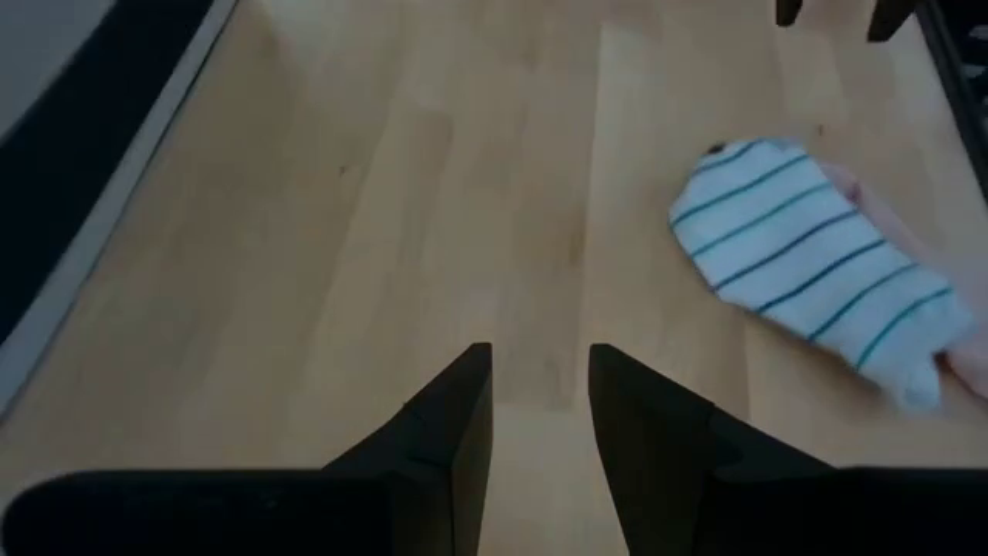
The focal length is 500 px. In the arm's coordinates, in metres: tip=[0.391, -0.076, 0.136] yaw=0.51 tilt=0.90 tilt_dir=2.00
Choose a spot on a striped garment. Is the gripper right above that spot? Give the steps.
Striped garment: pixel (811, 264)
Spot straight below the gripper: (495, 477)
Gap right in the image ≈ 0.155 m
Gap up in the image ≈ 0.094 m
Image right, in the arm's axes = (cos(yaw), sin(yaw)) = (cos(0.51), sin(0.51)) = (0.873, 0.488)
Image up, in the arm's axes = (-sin(yaw), cos(yaw)) = (-0.488, 0.873)
Move = gap right · image right + gap up · image up = 0.155 · (0.873, 0.488) + 0.094 · (-0.488, 0.873) = (0.089, 0.158) m
Goal = tip + move = (0.391, -0.076) + (0.089, 0.158) = (0.480, 0.082) m
Length of the move = √(0.089² + 0.158²) = 0.181 m
Lined up (within 0.02 m)? 0.181 ≥ 0.02, so no
